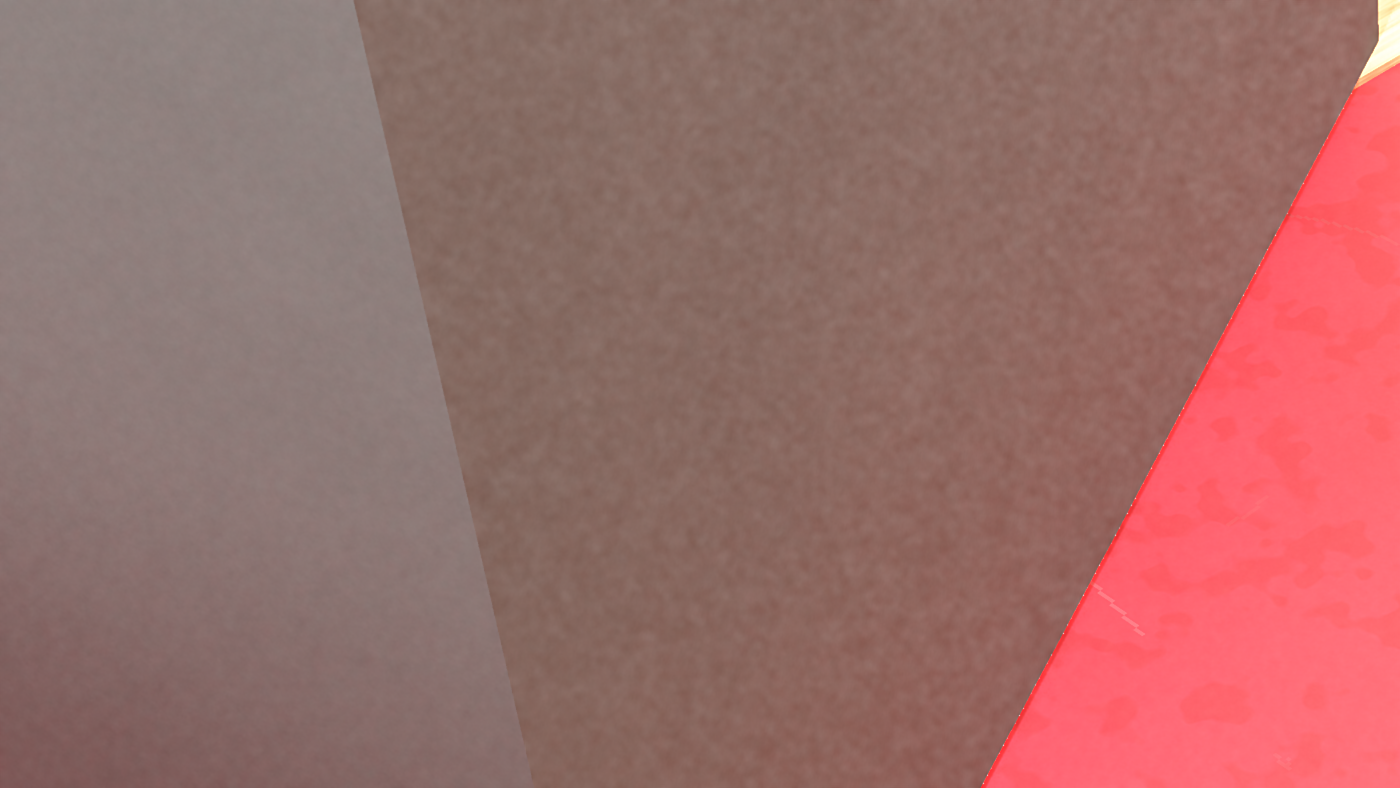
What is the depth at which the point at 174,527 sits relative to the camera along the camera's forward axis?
370 millimetres

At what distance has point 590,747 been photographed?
0.38 metres

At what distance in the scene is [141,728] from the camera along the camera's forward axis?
1.296 ft

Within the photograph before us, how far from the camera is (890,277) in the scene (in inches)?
17.00

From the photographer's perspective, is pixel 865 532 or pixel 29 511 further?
pixel 865 532

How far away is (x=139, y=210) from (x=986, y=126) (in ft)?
0.45

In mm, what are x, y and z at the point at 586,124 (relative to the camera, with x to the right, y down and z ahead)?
(-10, -25, 355)

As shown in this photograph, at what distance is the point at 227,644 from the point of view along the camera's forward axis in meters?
0.38

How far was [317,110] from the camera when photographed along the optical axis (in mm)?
322

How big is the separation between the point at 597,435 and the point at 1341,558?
0.590 feet

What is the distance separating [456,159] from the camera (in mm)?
333

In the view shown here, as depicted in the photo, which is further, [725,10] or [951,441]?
[951,441]

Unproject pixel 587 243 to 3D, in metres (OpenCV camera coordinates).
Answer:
(-0.010, -0.014, 0.360)

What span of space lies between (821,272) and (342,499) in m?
0.08

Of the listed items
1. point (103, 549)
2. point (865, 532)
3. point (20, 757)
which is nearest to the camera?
point (103, 549)

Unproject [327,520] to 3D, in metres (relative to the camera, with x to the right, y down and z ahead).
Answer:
(-0.035, 0.012, 0.358)

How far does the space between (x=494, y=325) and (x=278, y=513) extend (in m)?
0.03

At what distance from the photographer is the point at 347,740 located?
1.248 feet

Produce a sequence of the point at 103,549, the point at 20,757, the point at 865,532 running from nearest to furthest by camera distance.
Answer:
the point at 103,549 < the point at 20,757 < the point at 865,532

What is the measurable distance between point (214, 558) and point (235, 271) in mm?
40

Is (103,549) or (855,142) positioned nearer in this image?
(103,549)

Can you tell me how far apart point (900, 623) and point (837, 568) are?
0.081 ft

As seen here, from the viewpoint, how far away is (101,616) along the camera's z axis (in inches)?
15.15
